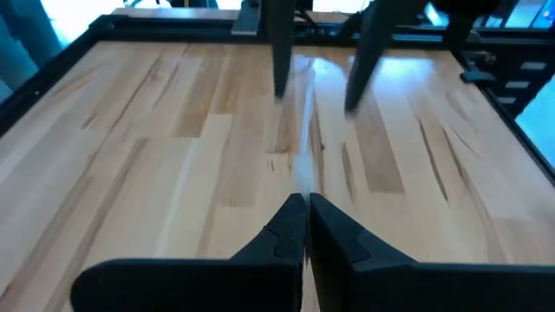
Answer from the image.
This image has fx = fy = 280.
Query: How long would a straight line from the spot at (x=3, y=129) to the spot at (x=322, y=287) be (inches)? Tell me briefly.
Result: From the spot at (x=3, y=129) to the spot at (x=322, y=287) it is 20.2 inches.
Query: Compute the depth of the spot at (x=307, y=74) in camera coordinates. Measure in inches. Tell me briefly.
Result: The camera is separated from the spot at (x=307, y=74) by 19.8 inches.
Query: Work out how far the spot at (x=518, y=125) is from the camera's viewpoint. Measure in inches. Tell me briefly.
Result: The estimated depth of the spot at (x=518, y=125) from the camera is 16.0 inches.
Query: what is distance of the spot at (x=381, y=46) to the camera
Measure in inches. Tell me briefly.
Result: The estimated depth of the spot at (x=381, y=46) from the camera is 4.9 inches.
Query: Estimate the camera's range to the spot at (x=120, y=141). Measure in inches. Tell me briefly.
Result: The estimated depth of the spot at (x=120, y=141) from the camera is 15.1 inches.
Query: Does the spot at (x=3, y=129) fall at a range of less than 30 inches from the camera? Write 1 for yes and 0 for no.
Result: 1
